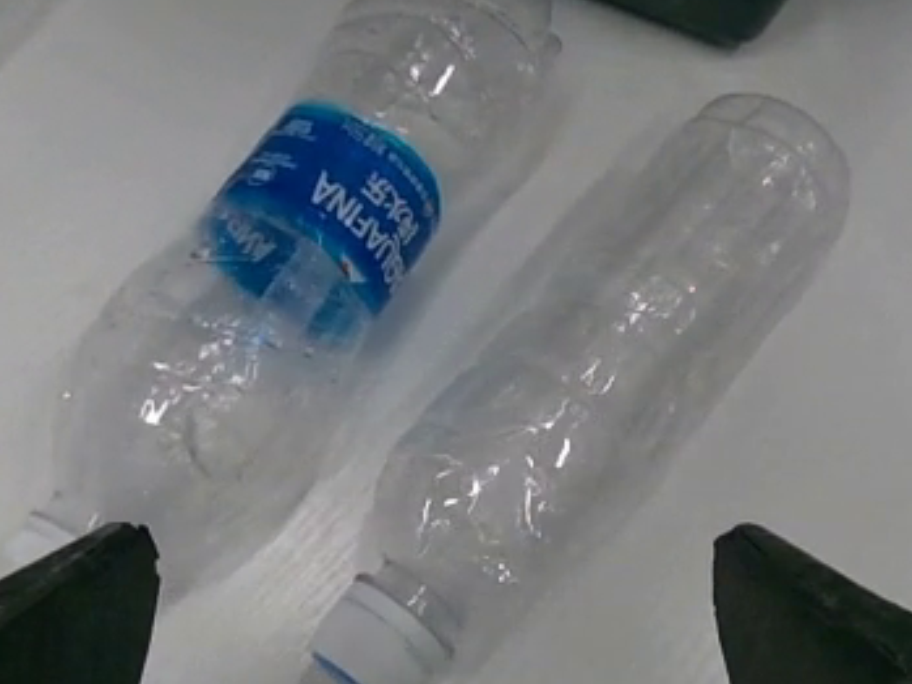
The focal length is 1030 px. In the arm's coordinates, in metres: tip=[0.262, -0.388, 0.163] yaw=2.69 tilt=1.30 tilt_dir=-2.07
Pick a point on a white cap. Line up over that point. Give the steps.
White cap: at (388, 640)
Going straight down, the gripper lands at: (369, 682)
Gap right in the image ≈ 0.004 m
Gap up in the image ≈ 0.011 m
Image right, in the arm's axes = (cos(yaw), sin(yaw)) = (cos(2.69), sin(2.69)) = (-0.900, 0.436)
Image up, in the arm's axes = (-sin(yaw), cos(yaw)) = (-0.436, -0.900)
Move = gap right × image right + gap up × image up = 0.004 × (-0.900, 0.436) + 0.011 × (-0.436, -0.900) = (-0.008, -0.008) m
Goal = tip + move = (0.262, -0.388) + (-0.008, -0.008) = (0.254, -0.396) m
Length of the move = √((-0.008)² + (-0.008)²) = 0.011 m
Lined up already (within 0.02 m)? 0.011 < 0.02, so yes
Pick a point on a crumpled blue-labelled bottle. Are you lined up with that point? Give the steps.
Crumpled blue-labelled bottle: at (286, 288)
Going straight down, the gripper lands at: (369, 682)
Gap right in the image ≈ -0.027 m
Gap up in the image ≈ 0.095 m
Image right, in the arm's axes = (cos(yaw), sin(yaw)) = (cos(2.69), sin(2.69)) = (-0.900, 0.436)
Image up, in the arm's axes = (-sin(yaw), cos(yaw)) = (-0.436, -0.900)
Move = gap right × image right + gap up × image up = -0.027 × (-0.900, 0.436) + 0.095 × (-0.436, -0.900) = (-0.017, -0.097) m
Goal = tip + move = (0.262, -0.388) + (-0.017, -0.097) = (0.245, -0.485) m
Length of the move = √((-0.017)² + (-0.097)²) = 0.098 m
Lined up (within 0.02 m)? 0.098 ≥ 0.02, so no
